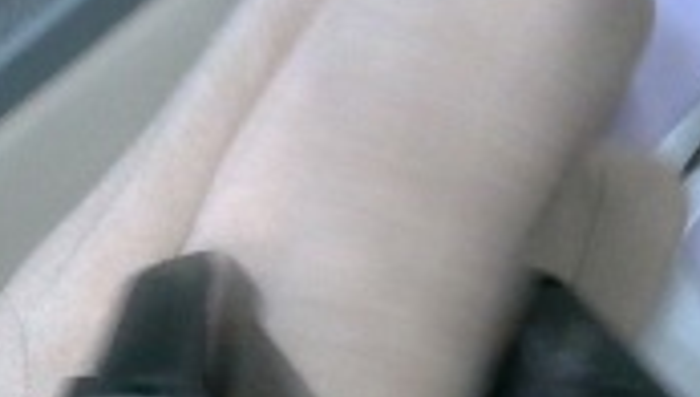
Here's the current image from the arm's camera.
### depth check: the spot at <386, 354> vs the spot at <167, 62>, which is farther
That's the spot at <167, 62>.

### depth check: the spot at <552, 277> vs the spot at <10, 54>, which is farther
That's the spot at <10, 54>.

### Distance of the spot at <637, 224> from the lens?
That's 104 millimetres.

